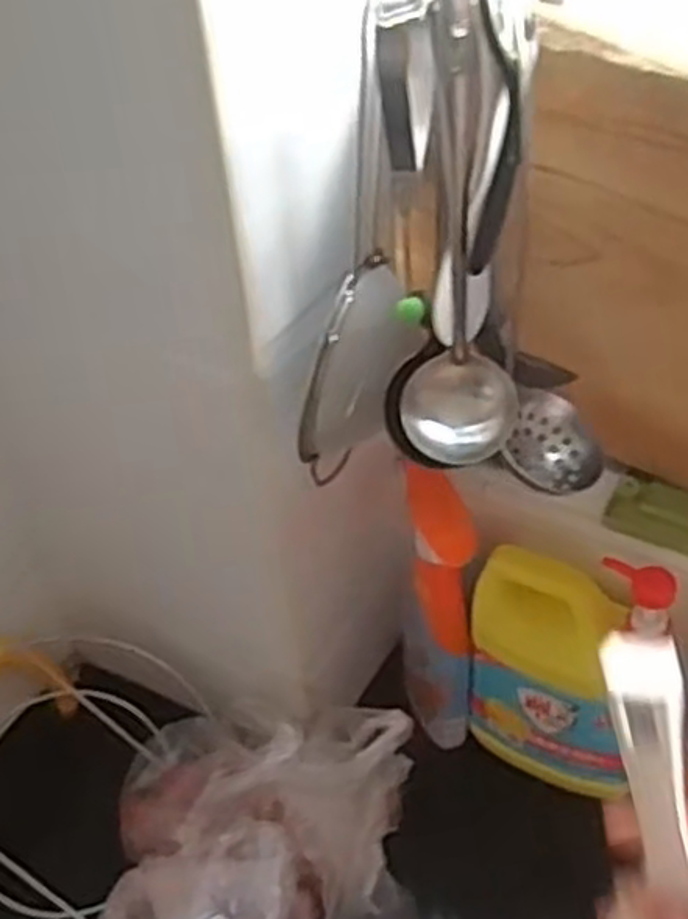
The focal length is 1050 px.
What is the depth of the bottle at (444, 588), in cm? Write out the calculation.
Edge pixels: (441, 471), (439, 748)
Real span ≈ 21.4 cm
Span in pixels = sqrt((441 - 439)^2 + (748 - 471)^2) = 277 px
Distance = focal length * real span / span in pixels = 1050 * 21.4 / 277 = 81.1 cm
